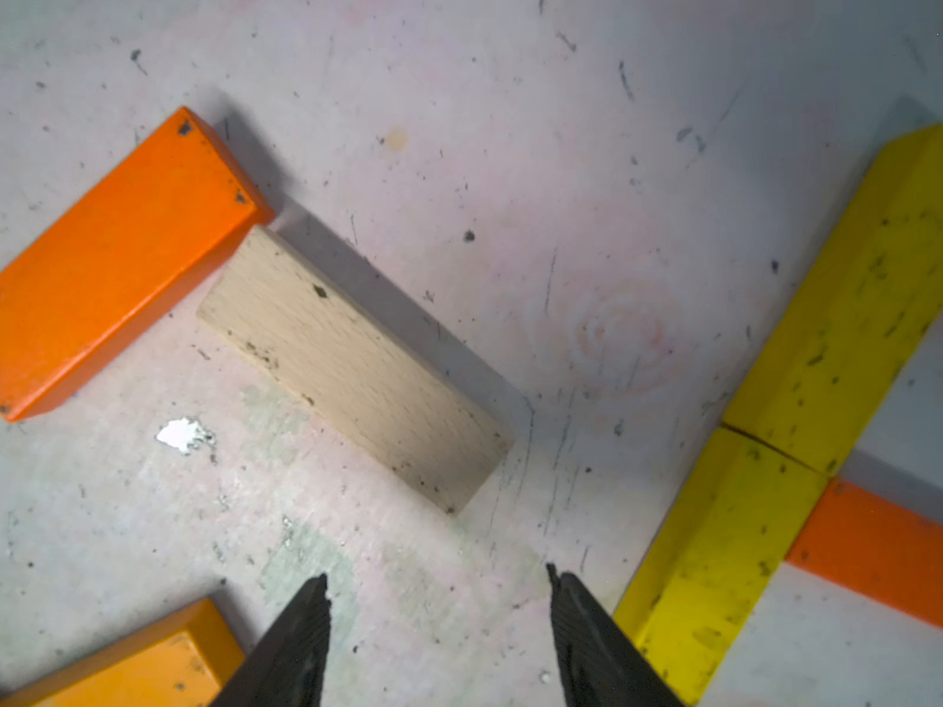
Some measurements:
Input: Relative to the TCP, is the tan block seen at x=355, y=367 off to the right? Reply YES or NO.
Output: NO
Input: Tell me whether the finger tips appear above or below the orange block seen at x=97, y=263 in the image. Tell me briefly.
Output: In the image, the finger tips are below the orange block seen at x=97, y=263.
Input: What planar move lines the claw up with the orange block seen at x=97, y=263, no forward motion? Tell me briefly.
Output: 8.8 cm left and 6.4 cm up should do it.
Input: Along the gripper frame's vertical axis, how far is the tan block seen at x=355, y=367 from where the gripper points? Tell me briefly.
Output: It's 3.8 cm up in the gripper's frame.
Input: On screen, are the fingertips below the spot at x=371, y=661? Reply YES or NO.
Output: NO.
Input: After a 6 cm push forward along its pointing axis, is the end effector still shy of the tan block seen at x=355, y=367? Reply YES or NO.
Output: NO
